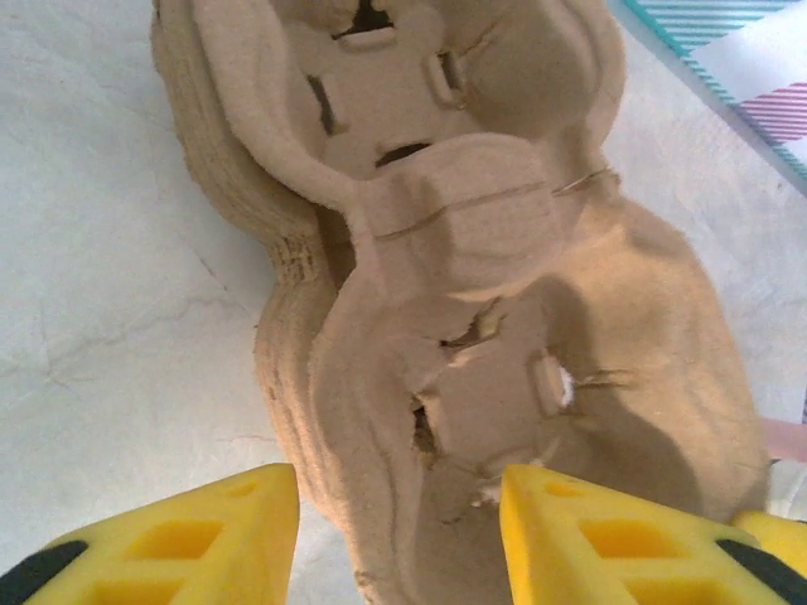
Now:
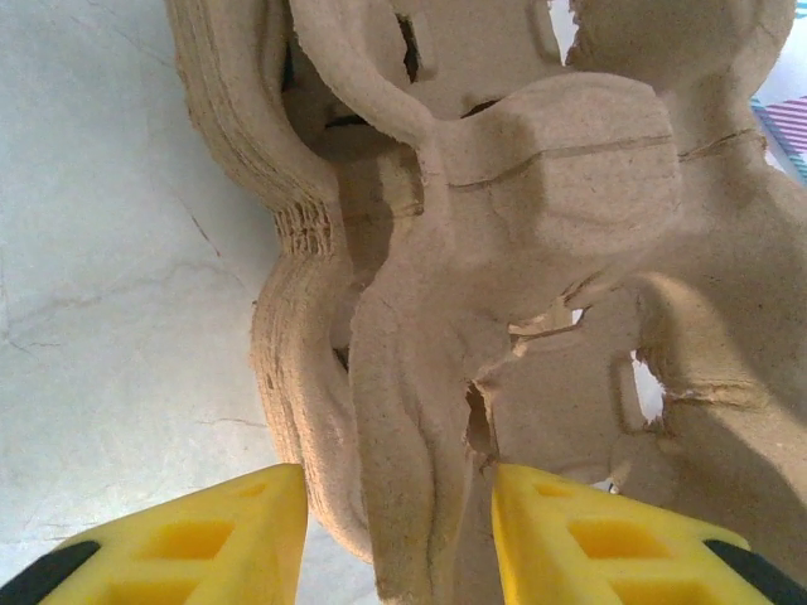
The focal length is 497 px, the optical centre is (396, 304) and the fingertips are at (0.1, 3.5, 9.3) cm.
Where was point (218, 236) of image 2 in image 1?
[224, 273]
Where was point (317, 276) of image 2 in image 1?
[304, 298]
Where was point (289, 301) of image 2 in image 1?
[283, 322]
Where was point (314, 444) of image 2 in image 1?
[312, 443]
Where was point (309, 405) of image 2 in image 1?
[304, 409]
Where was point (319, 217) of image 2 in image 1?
[303, 248]
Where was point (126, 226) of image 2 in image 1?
[144, 271]
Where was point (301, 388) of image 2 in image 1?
[297, 395]
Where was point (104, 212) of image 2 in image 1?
[124, 261]
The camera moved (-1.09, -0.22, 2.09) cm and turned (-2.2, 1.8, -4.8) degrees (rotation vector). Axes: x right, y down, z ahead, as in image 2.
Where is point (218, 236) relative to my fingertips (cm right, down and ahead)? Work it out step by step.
Match in image 1: (224, 273)
Lens distortion: small
Corrected for the turn = (224, 273) rotated by (2.2, -1.8, 4.8) degrees = (210, 238)
Shift in x = 210 - 218 = -8 px, too small to triangulate
Depth ~ 18.6 cm
Right of the camera = (x - centre x) * depth / focal length = (218 - 396) * 18.6 / 497 = -6.7 cm
Down from the camera = (y - centre y) * depth / focal length = (236 - 304) * 18.6 / 497 = -2.5 cm
Offset = (right, down, depth) - fingertips = (-6.7, -2.5, 18.6) - (0.1, 3.5, 9.3) = (-6.8, -6.0, 9.3) cm
Between the fingers? no
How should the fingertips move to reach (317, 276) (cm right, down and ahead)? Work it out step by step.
Match in image 1: (304, 298)
Lens distortion: small
Corrected for the turn = (304, 298) rotated by (2.2, -1.8, 4.8) degrees = (289, 270)
Shift in x = 289 - 317 = -28 px
Pixels from centre = 289 - 396 = -107 px
Depth = (focal length * move right - pixels from centre * move ahead) / shift = (497 * (-1.09) - (-107) * 2.09) / (-28) = (-541.73 - (-223.63)) / (-28) = -318.1 / (-28) = 11.4 cm
Right of the camera = (x - centre x) * depth / focal length = (317 - 396) * 11.4 / 497 = -1.8 cm
Down from the camera = (y - centre y) * depth / focal length = (276 - 304) * 11.4 / 497 = -0.6 cm
Offset = (right, down, depth) - fingertips = (-1.8, -0.6, 11.4) - (0.1, 3.5, 9.3) = (-1.9, -4.1, 2.1) cm
Between the fingers? no
